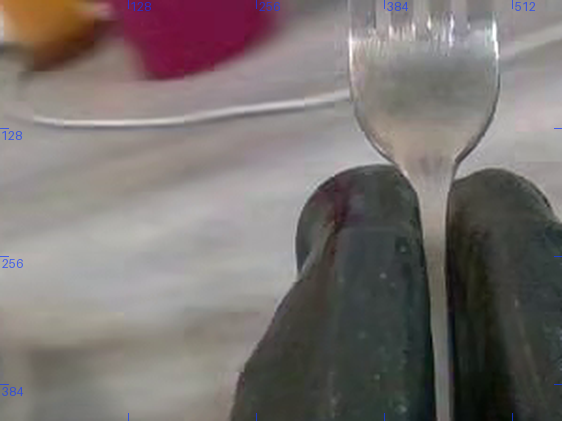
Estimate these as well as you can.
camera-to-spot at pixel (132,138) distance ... 349 mm
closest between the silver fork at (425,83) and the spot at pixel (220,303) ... the silver fork at (425,83)
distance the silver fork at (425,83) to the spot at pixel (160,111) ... 263 mm
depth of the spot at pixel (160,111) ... 363 mm
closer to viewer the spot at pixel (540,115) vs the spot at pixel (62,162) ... the spot at pixel (540,115)
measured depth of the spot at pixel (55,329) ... 242 mm
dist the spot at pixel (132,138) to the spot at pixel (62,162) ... 33 mm
